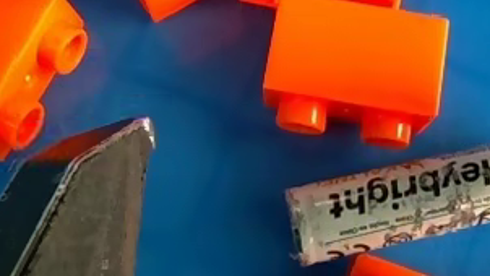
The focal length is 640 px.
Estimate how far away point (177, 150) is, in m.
0.124
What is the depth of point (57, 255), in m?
0.066
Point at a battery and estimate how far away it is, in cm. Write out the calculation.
Location: (422, 198)
Edge pixels: (416, 161), (433, 233)
Apparent size = sqrt((433 - 416)^2 + (233 - 161)^2) = 74 px
Actual size: about 1.3 cm
Depth = focal length * actual size / apparent size = 640 * 1.3 / 74 = 11.2 cm
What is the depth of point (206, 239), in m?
0.120
